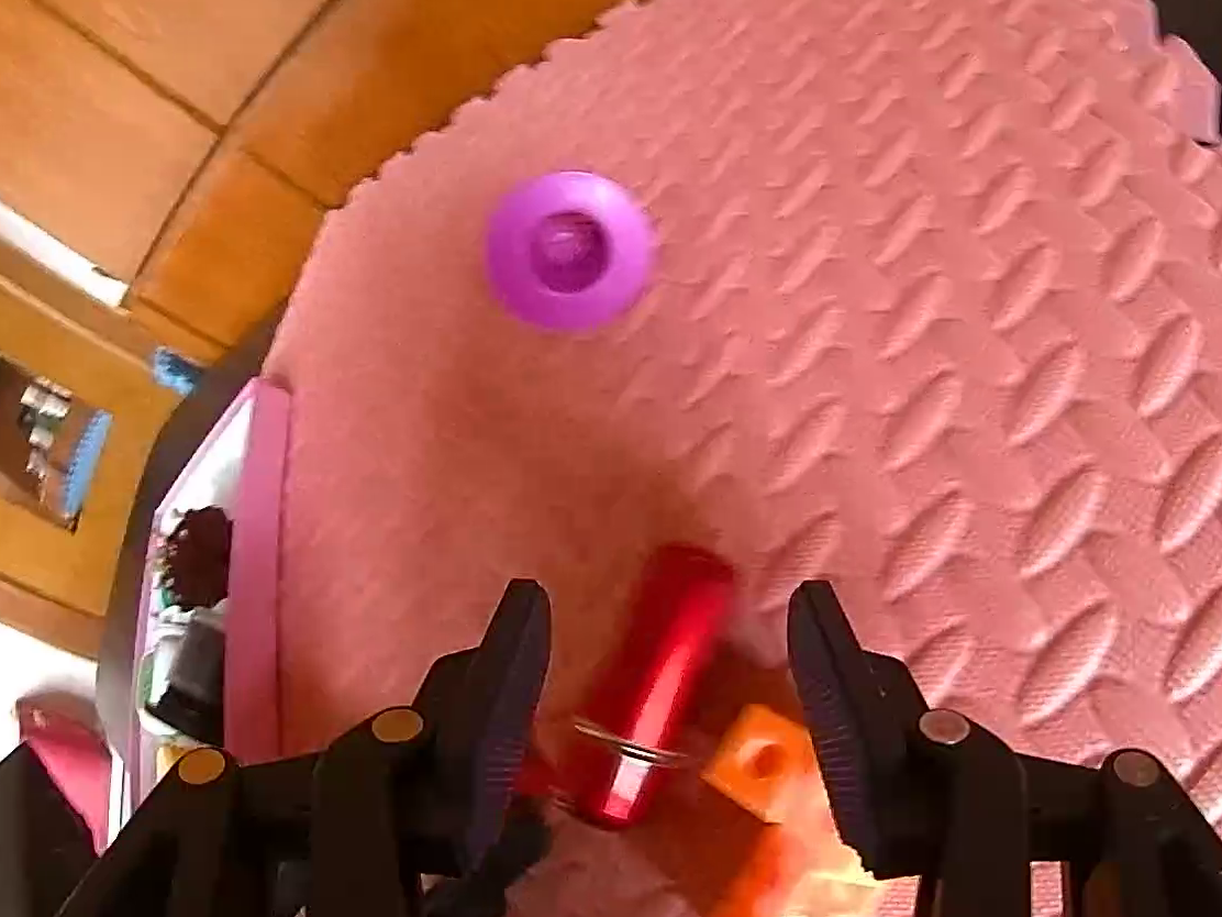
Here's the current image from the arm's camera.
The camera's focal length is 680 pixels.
> After exchanging the positions of the glossy red cylinder at (628, 722) and the purple flanged cup, would the camera see the purple flanged cup as the more distant of the two?
no
> For an observer way out past the glossy red cylinder at (628, 722) and the purple flanged cup, facing the camera, which would be the background object, the purple flanged cup or the glossy red cylinder at (628, 722)?
the glossy red cylinder
